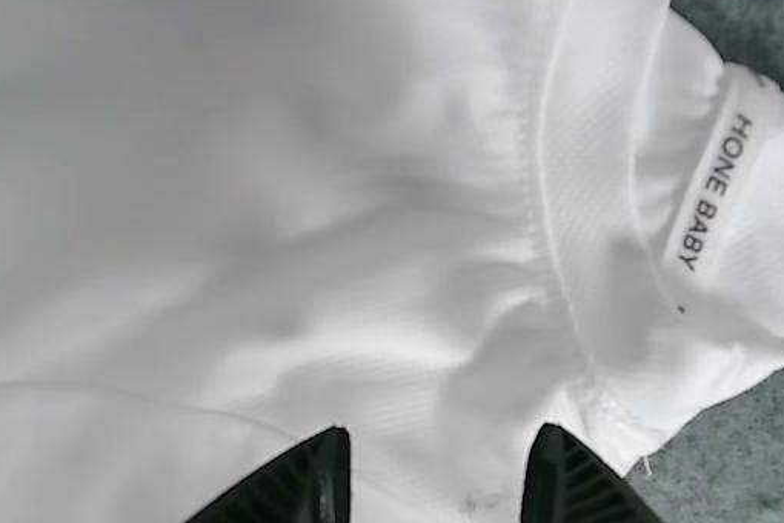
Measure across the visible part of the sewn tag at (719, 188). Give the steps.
Physical span ≈ 5.1 cm
Opposite edges: (679, 311), (757, 74)
Span in the image = √((757 − 679)² + (311 − 74)²) = 250 px
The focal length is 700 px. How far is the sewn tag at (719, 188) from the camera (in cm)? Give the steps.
Distance from the camera = focal length × physical span ÷ span in the image = 700 × 5.1 ÷ 250 = 14.3 cm
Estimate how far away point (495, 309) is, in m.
0.156
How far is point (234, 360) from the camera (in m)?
0.156
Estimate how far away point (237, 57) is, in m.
0.146
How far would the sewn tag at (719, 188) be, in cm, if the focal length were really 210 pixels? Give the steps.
Distance from the camera = focal length × physical span ÷ span in the image = 210 × 5.1 ÷ 250 = 4.3 cm
